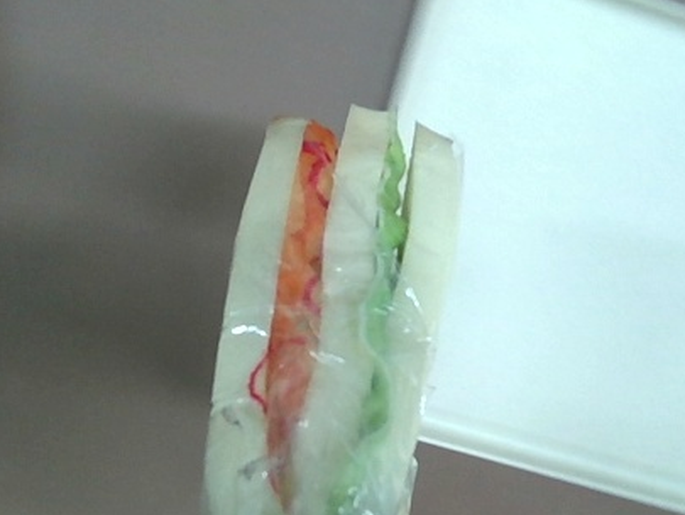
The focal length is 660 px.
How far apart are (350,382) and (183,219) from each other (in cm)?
26.0

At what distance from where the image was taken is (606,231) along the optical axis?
1.173ft

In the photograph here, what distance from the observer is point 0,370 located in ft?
1.33

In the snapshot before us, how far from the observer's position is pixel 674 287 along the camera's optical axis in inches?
14.26

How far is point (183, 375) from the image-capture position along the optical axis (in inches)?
15.66

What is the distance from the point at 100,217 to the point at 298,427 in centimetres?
28.6

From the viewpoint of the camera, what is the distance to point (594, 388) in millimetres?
380

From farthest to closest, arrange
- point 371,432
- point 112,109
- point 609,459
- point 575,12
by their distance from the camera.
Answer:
point 609,459 → point 112,109 → point 575,12 → point 371,432

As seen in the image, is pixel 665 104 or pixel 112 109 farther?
pixel 112 109

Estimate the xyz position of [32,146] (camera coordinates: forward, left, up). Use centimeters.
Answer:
(36.9, 16.9, 6.0)

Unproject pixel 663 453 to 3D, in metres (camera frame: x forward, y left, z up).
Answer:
(0.387, -0.198, -0.120)

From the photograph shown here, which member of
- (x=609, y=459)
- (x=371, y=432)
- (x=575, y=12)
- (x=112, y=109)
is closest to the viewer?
(x=371, y=432)

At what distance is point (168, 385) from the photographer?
40.0 centimetres

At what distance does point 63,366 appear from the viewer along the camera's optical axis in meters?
0.40

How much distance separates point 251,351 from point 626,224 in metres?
0.28

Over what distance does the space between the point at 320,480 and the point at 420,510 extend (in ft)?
1.05

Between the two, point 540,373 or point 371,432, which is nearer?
point 371,432

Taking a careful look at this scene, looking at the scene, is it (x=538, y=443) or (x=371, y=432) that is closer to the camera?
(x=371, y=432)

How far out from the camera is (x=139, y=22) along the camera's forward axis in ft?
1.15

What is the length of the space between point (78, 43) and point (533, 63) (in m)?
0.24

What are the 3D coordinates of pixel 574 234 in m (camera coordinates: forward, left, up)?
(0.359, -0.129, 0.013)

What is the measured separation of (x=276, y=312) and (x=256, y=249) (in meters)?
0.02

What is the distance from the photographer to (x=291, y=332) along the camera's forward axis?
5.61 inches
